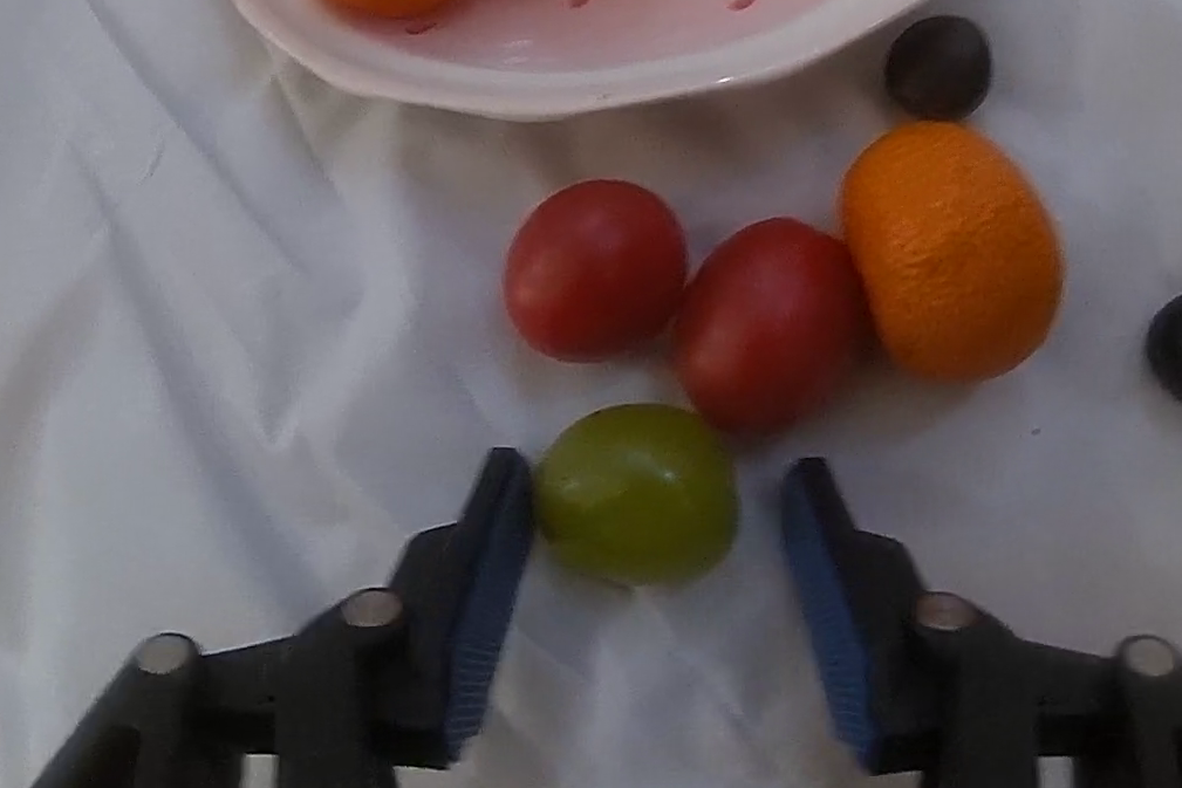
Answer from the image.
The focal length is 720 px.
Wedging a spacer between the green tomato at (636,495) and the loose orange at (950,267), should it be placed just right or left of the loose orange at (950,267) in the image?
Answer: Left.
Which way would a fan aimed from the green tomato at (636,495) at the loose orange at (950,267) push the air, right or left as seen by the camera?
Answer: Right.
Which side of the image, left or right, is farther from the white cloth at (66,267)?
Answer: Right.
